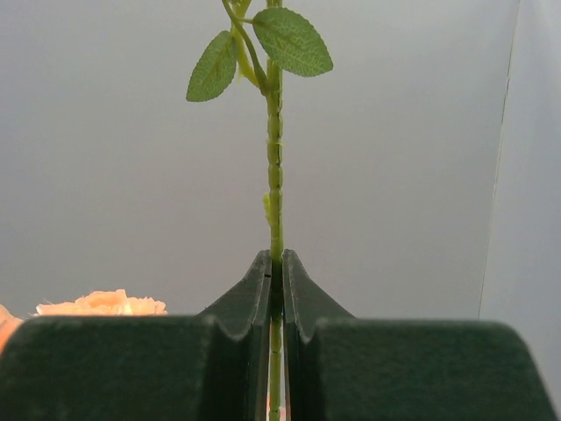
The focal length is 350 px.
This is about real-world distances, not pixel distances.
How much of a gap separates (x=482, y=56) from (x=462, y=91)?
6.2 cm

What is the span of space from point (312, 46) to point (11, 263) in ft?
1.935

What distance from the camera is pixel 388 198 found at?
21.04 inches

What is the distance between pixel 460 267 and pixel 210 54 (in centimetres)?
53.6

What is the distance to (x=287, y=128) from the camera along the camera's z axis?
20.63 inches

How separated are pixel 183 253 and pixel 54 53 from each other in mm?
347

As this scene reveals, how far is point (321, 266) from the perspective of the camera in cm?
53.5

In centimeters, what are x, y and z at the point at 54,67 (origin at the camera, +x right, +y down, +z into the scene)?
(-33.2, -21.5, 49.9)

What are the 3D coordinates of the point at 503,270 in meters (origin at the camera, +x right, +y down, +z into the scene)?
(0.325, 0.082, 0.497)

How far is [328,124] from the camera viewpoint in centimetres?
52.5

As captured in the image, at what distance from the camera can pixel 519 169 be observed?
48.5 cm

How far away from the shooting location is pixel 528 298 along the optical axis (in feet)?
1.474

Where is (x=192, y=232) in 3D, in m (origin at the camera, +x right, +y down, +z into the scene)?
(-0.135, 0.028, 0.525)

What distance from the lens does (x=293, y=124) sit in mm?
524

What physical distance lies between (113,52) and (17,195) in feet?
0.840

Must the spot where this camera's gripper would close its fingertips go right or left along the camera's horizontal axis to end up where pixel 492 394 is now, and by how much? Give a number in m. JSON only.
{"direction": "right", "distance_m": 0.020}

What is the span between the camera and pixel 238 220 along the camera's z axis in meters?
0.527

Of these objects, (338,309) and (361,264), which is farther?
(361,264)

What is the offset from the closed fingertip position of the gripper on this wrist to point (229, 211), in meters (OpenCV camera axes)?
(-0.077, -0.023, 0.377)

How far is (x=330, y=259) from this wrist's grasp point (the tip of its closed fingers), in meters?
0.398

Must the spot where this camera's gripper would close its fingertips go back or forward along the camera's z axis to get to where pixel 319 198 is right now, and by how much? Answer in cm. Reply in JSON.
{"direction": "forward", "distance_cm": 38.2}

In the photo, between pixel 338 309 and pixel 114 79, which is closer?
pixel 338 309

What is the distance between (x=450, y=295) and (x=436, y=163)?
0.208 meters

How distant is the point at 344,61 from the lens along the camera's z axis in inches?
20.51
